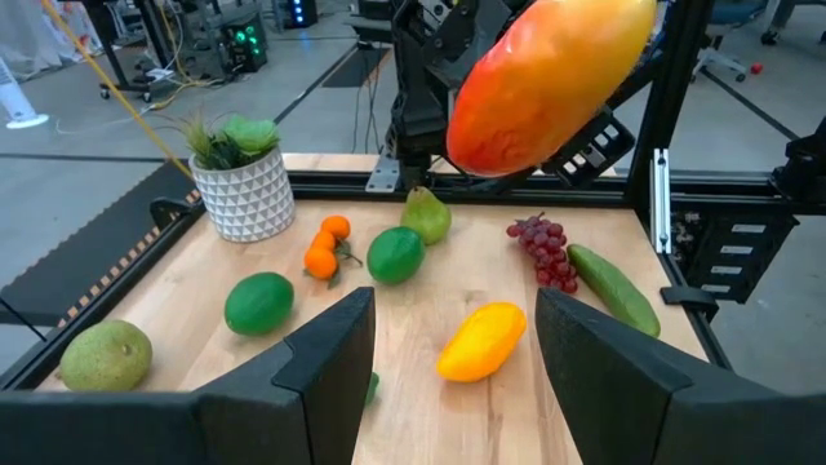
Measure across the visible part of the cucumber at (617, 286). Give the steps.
True size ≈ 3.9 cm
Edge pixels: (603, 300), (628, 278)
Size in the image = sqrt((628 - 603)^2 + (300 - 278)^2) = 33 px
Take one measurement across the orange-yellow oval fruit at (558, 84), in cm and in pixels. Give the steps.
True size ≈ 5.3 cm
Edge pixels: (504, 34), (592, 116)
Size in the image = sqrt((592 - 504)^2 + (116 - 34)^2) = 120 px
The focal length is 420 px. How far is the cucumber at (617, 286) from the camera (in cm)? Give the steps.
Depth = focal length * true size / size in the image = 420 * 3.9 / 33 = 49.6 cm
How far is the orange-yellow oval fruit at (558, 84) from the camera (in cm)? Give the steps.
Depth = focal length * true size / size in the image = 420 * 5.3 / 120 = 18.6 cm
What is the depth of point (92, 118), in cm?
367.0
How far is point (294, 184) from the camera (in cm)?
77.1
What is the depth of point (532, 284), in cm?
54.1
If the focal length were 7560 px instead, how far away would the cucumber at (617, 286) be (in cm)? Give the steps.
Depth = focal length * true size / size in the image = 7560 * 3.9 / 33 = 893.5 cm
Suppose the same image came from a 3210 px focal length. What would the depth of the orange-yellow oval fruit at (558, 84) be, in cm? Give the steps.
Depth = focal length * true size / size in the image = 3210 * 5.3 / 120 = 141.8 cm
